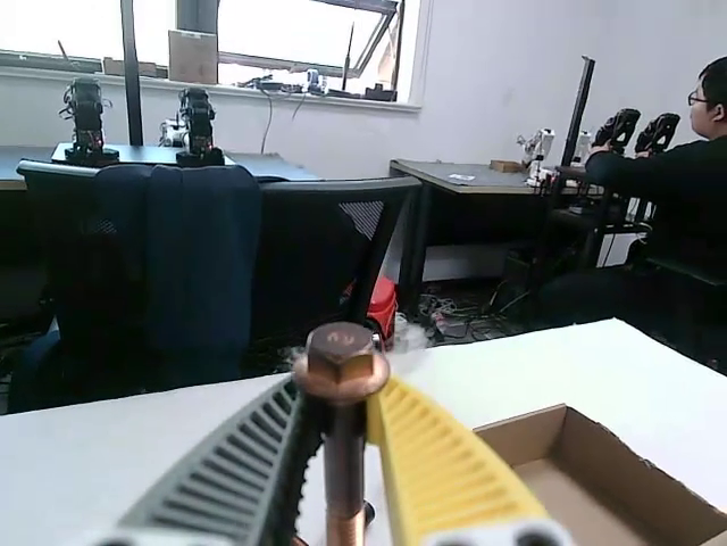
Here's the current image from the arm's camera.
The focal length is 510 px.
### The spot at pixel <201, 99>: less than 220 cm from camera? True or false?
true

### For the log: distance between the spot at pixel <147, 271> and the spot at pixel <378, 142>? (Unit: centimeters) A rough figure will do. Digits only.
221

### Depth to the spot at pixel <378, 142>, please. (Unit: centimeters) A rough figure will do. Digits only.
265

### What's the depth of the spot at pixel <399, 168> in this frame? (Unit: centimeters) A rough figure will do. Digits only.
263

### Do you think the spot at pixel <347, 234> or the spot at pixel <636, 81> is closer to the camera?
spot at pixel <347, 234>

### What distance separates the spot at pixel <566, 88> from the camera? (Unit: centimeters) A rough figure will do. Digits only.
291

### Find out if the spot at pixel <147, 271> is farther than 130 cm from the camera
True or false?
false

